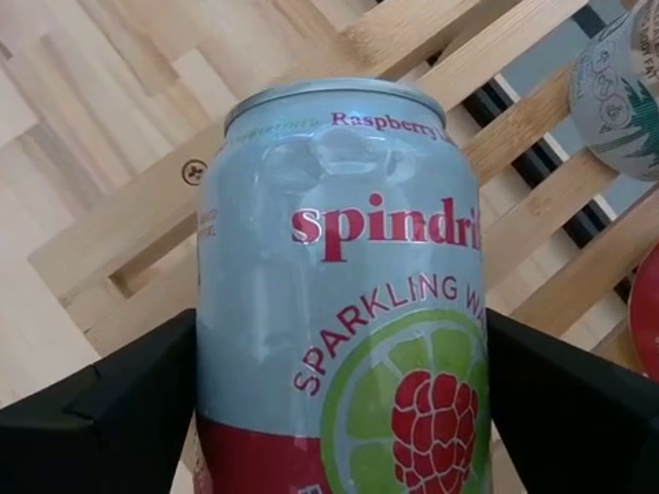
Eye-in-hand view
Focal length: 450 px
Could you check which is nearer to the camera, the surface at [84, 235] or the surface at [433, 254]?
The surface at [433, 254].
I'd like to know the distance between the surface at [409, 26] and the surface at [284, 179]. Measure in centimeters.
8.7 centimetres.
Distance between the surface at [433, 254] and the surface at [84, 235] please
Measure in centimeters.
9.5 centimetres.
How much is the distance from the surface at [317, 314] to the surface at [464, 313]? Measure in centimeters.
2.8 centimetres.
